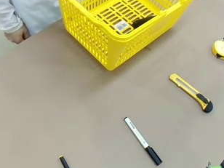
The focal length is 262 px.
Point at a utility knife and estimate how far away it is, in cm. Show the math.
Pixel: (192, 92)
Endpoints: (172, 73), (211, 110)
Span in the image = √((211 - 172)² + (110 - 73)²) = 54 px
Actual span ≈ 14.8 cm
Depth = focal length × actual span / span in the image = 262 × 14.8 / 54 = 71.8 cm
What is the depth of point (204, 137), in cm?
65.7
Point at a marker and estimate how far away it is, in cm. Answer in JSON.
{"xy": [142, 141], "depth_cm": 61.4}
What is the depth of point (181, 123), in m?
0.661
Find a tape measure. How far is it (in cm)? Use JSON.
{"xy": [220, 49], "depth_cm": 76.2}
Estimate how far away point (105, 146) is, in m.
0.604
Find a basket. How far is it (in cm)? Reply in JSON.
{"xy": [98, 43], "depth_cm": 59.3}
